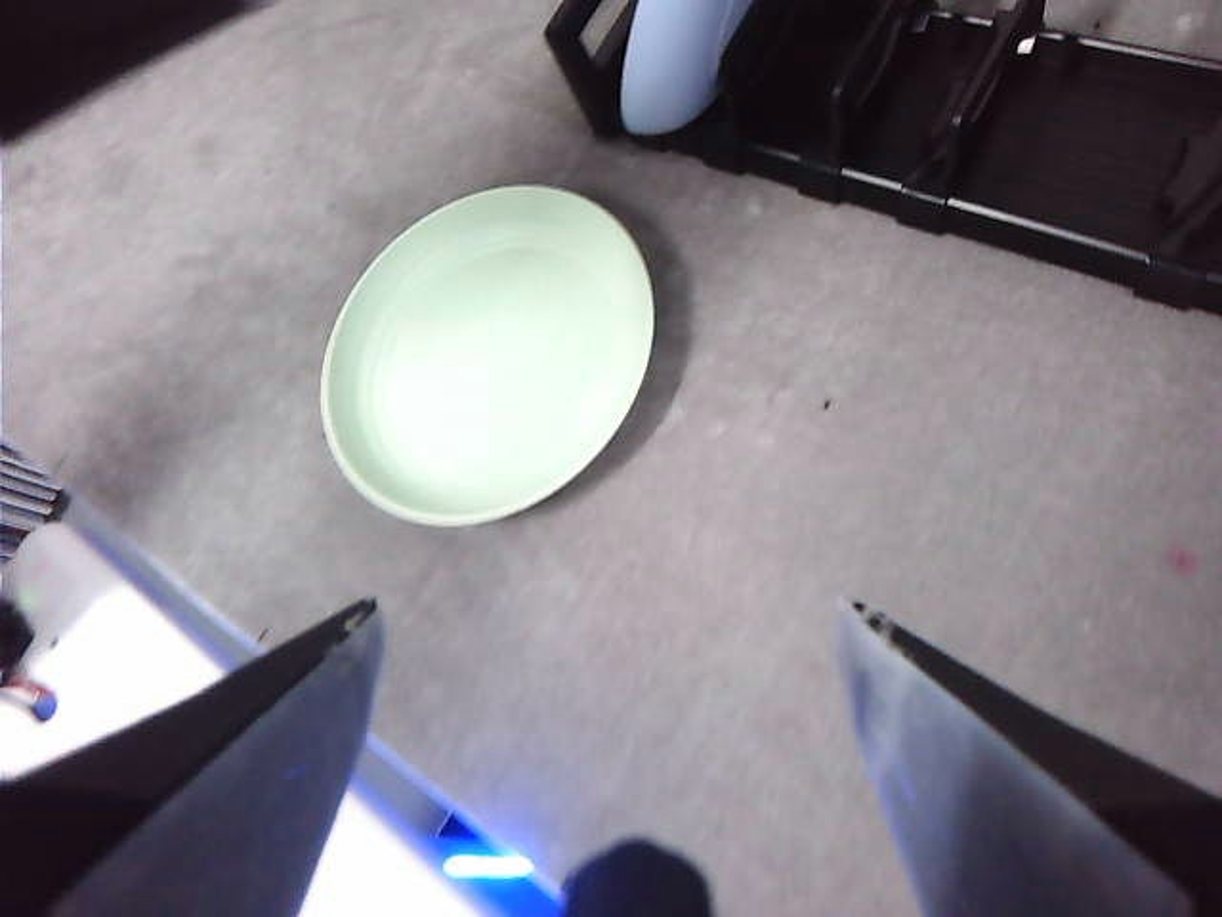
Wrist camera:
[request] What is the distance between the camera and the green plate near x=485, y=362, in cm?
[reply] about 49.2 centimeters
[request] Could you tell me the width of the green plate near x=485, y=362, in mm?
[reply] about 202 millimeters
